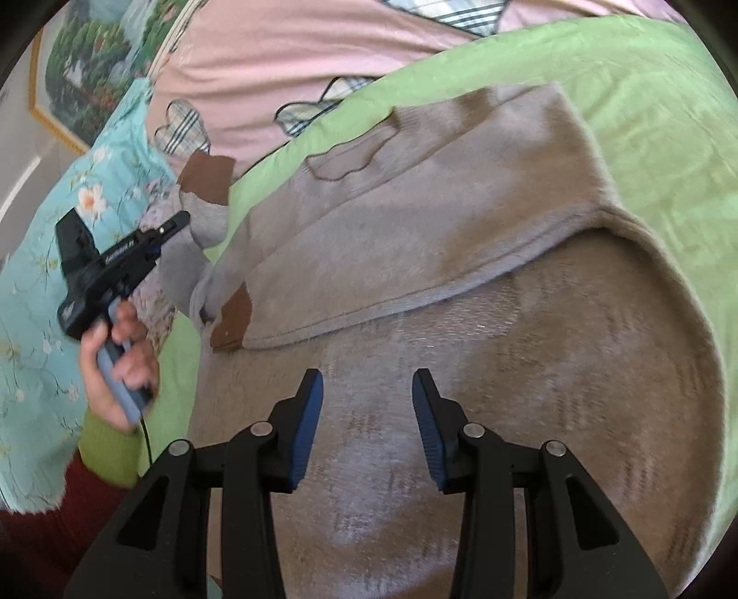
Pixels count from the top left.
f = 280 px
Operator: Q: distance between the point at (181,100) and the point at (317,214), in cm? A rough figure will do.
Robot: 45
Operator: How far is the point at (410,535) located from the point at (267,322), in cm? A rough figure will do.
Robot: 23
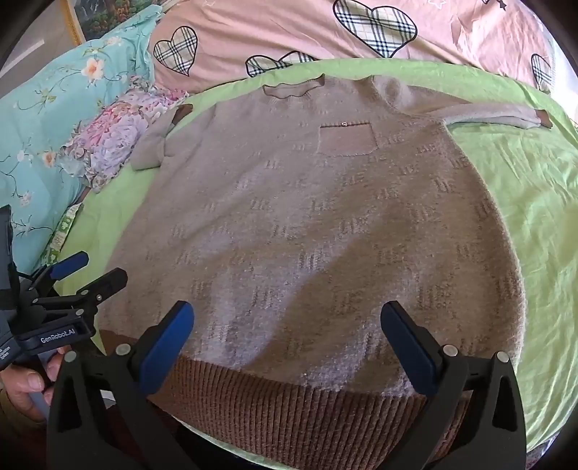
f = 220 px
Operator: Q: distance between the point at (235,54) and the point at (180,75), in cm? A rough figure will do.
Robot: 23
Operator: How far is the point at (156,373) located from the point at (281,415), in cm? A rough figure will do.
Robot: 10
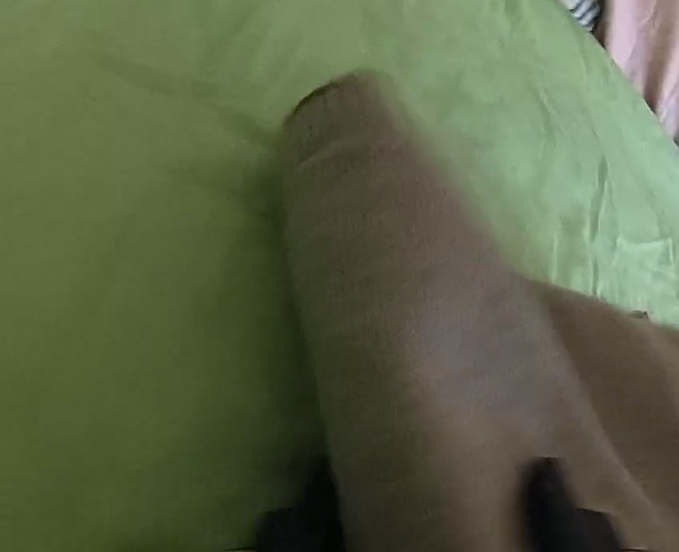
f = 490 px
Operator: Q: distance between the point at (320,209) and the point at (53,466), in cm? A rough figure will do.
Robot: 9
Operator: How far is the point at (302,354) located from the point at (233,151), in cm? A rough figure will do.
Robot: 6
